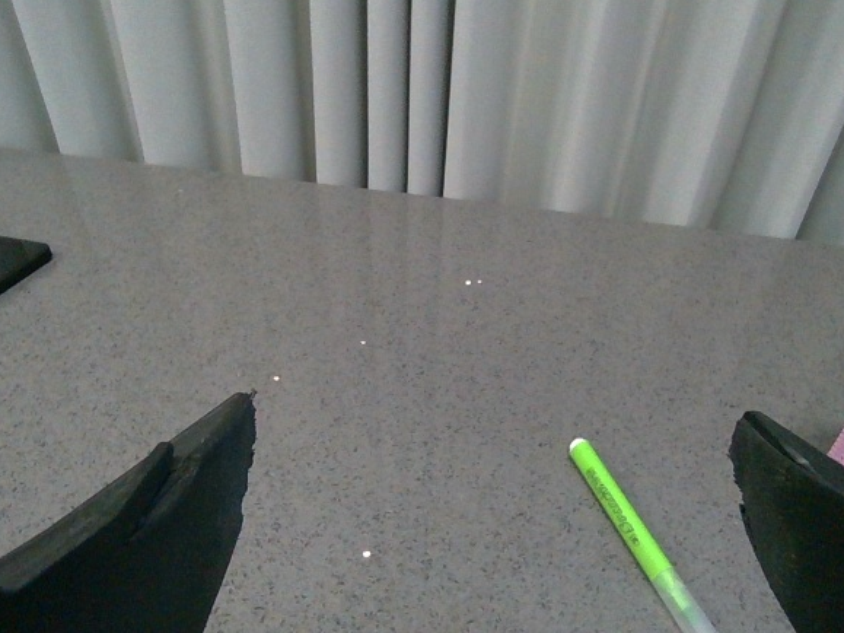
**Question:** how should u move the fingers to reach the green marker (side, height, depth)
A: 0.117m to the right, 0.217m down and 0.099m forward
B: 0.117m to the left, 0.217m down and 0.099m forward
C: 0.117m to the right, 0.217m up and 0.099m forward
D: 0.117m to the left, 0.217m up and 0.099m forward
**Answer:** A

